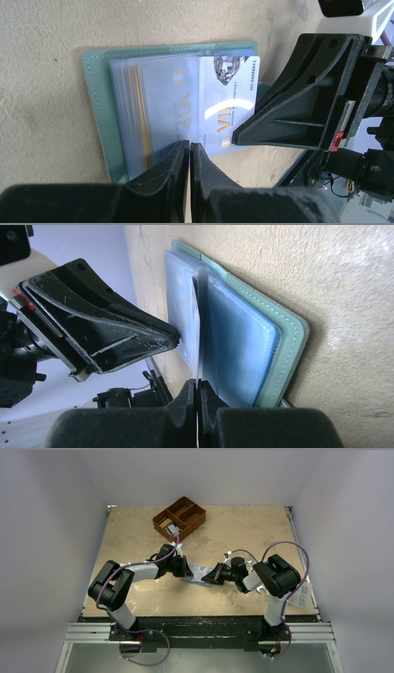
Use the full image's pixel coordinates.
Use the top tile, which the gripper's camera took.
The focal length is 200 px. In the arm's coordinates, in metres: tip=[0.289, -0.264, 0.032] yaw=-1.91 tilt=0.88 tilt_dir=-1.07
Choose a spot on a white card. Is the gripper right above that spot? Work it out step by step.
White card: at (230, 95)
Where the gripper would land: (189, 145)
Gap right in the image ≈ 0.039 m
Gap up in the image ≈ 0.035 m
Image right, in the arm's axes = (cos(yaw), sin(yaw)) = (cos(-1.91), sin(-1.91)) = (-0.333, -0.943)
Image up, in the arm's axes = (-sin(yaw), cos(yaw)) = (0.943, -0.333)
Move = gap right × image right + gap up × image up = 0.039 × (-0.333, -0.943) + 0.035 × (0.943, -0.333) = (0.020, -0.048) m
Goal = tip + move = (0.289, -0.264) + (0.020, -0.048) = (0.309, -0.312) m
Distance to move = √(0.020² + (-0.048)²) = 0.052 m
Lined up (within 0.02 m)? 0.052 ≥ 0.02, so no
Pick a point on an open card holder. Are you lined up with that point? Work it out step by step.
Open card holder: at (95, 102)
Where the gripper would land: (189, 145)
Gap right in the image ≈ -0.056 m
Gap up in the image ≈ 0.035 m
Image right, in the arm's axes = (cos(yaw), sin(yaw)) = (cos(-1.91), sin(-1.91)) = (-0.333, -0.943)
Image up, in the arm's axes = (-sin(yaw), cos(yaw)) = (0.943, -0.333)
Move = gap right × image right + gap up × image up = -0.056 × (-0.333, -0.943) + 0.035 × (0.943, -0.333) = (0.052, 0.041) m
Goal = tip + move = (0.289, -0.264) + (0.052, 0.041) = (0.341, -0.223) m
Distance to move = √(0.052² + 0.041²) = 0.066 m
Lined up (within 0.02 m)? 0.066 ≥ 0.02, so no
